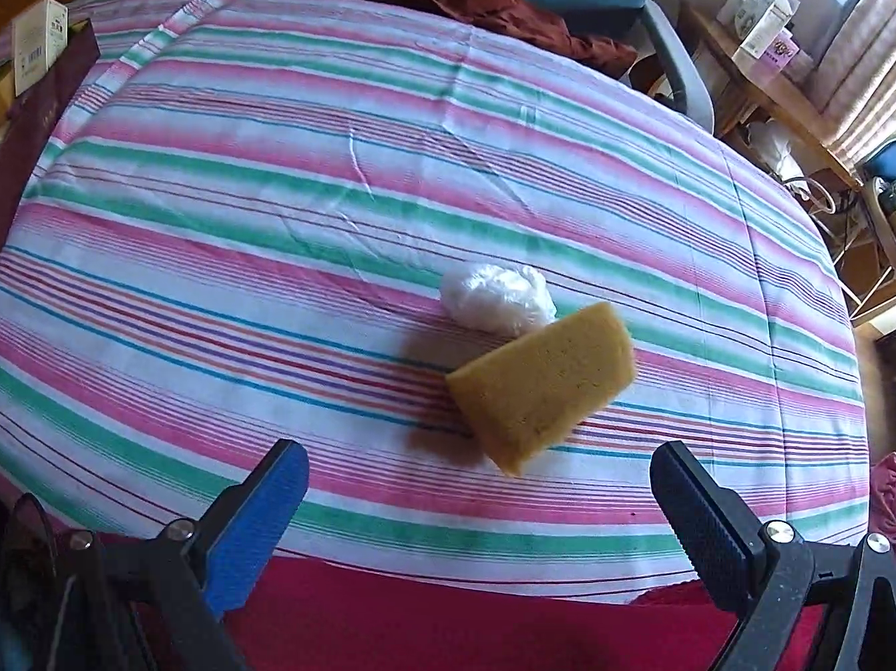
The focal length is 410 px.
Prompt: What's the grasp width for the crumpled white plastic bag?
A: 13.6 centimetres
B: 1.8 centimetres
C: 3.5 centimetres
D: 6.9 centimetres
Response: C: 3.5 centimetres

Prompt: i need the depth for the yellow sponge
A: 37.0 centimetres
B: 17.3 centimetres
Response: B: 17.3 centimetres

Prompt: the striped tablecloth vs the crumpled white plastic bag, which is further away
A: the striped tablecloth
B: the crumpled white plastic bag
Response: A: the striped tablecloth

